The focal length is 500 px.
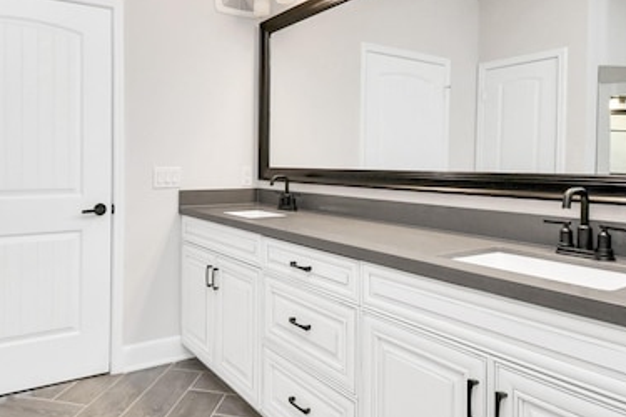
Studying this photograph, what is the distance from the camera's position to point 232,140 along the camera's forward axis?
311cm

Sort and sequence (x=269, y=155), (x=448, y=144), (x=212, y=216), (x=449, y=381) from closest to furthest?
1. (x=449, y=381)
2. (x=448, y=144)
3. (x=212, y=216)
4. (x=269, y=155)

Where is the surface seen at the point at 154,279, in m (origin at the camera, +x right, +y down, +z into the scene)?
(-0.93, 0.41, 2.91)

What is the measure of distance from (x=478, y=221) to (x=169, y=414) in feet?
5.41

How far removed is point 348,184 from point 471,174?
69cm

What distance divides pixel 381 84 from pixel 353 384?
1.34 meters

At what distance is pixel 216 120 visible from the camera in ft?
9.95

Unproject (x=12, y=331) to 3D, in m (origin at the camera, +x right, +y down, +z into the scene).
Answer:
(-1.54, 0.63, 2.47)

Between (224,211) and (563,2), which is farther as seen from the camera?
(224,211)

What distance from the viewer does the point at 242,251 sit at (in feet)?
7.64

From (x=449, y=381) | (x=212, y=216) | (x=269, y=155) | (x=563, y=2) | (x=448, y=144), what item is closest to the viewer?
(x=449, y=381)

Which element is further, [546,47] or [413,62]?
[413,62]

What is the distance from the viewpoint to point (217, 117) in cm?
304

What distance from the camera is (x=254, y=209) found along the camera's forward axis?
117 inches

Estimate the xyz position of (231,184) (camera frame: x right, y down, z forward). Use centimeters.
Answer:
(-53, -16, 315)

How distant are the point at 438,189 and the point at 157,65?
1.70 meters

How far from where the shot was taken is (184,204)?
9.73ft

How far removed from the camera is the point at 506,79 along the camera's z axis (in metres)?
1.92

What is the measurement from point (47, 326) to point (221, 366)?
0.94 meters

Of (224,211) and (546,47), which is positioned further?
(224,211)

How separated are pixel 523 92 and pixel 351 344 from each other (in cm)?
107

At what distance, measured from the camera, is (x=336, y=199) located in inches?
105

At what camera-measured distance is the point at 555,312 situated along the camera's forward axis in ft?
4.00
